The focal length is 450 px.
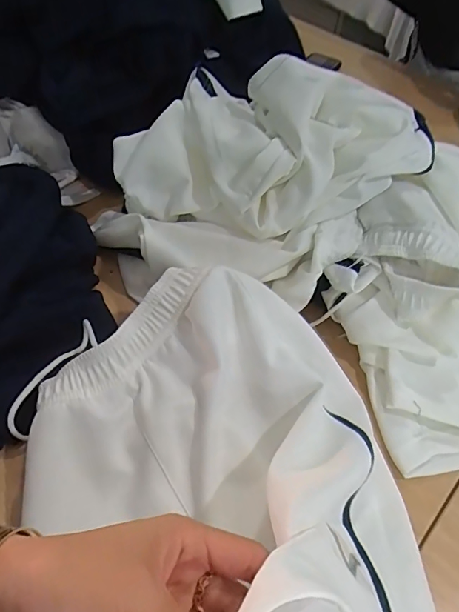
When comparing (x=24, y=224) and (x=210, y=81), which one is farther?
(x=210, y=81)

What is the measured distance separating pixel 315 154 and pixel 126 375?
288 mm

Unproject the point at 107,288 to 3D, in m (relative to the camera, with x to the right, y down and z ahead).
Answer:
(-0.149, -0.021, 0.546)

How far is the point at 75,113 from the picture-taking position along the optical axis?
24.91 inches

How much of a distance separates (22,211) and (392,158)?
40.1 cm

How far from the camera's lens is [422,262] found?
476mm

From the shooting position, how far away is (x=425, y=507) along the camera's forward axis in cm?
41.0

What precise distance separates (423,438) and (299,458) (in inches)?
6.89

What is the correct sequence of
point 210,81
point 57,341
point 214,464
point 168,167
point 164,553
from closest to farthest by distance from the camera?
point 164,553 < point 214,464 < point 57,341 < point 168,167 < point 210,81

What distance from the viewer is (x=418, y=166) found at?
1.625ft

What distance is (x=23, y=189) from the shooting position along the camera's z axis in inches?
19.80

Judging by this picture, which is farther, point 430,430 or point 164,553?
point 430,430

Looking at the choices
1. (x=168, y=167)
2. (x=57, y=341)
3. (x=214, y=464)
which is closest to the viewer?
(x=214, y=464)

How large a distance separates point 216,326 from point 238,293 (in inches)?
1.57

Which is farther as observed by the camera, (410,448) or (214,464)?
(410,448)

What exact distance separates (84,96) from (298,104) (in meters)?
0.31

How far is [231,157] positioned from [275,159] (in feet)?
0.18

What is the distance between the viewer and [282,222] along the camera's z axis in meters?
0.48

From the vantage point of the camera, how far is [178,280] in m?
0.43

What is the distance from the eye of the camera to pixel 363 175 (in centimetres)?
47.0

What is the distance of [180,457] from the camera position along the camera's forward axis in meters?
0.38

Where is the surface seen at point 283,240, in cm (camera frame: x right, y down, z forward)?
(6.1, -7.4, 50.2)

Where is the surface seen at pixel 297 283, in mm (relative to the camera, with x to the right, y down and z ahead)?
(75, -25, 486)
